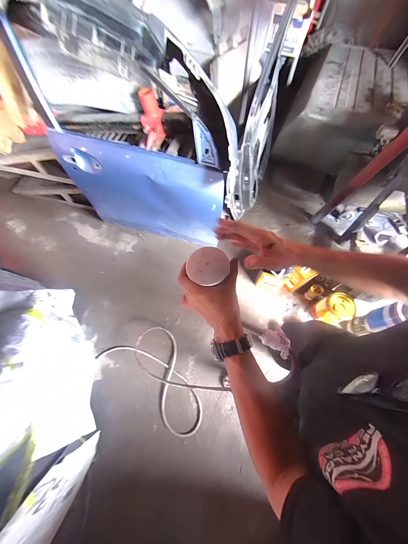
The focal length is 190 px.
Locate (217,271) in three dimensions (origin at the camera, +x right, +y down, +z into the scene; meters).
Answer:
(0.024, 0.000, 0.345)

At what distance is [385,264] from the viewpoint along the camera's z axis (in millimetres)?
350

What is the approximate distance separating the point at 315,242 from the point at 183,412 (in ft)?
5.161

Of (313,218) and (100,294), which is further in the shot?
(313,218)

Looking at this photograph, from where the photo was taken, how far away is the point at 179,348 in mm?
1308

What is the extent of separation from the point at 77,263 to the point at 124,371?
3.103 ft

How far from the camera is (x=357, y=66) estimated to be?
1.653m

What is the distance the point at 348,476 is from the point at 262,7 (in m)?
2.245

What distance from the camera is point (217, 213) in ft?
4.135

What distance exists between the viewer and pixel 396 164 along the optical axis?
1098 millimetres

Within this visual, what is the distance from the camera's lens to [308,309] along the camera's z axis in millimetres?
1333

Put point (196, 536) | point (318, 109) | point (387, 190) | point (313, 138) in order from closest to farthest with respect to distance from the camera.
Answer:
point (196, 536), point (387, 190), point (318, 109), point (313, 138)

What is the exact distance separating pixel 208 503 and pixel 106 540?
0.501 m

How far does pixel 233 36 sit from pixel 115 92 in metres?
0.841

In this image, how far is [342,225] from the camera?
1600 millimetres

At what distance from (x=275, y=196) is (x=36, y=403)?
6.710 ft

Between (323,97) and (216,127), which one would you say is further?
(323,97)

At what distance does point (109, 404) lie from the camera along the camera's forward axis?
4.032 feet

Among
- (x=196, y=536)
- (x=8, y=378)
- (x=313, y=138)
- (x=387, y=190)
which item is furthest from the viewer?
(x=313, y=138)

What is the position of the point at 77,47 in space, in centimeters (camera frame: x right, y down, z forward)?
(-43.1, -76.4, 65.6)

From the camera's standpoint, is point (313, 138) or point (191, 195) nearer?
point (191, 195)

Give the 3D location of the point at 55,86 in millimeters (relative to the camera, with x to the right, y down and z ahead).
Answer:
(-788, -987, 1024)

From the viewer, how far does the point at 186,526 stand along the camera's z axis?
978mm
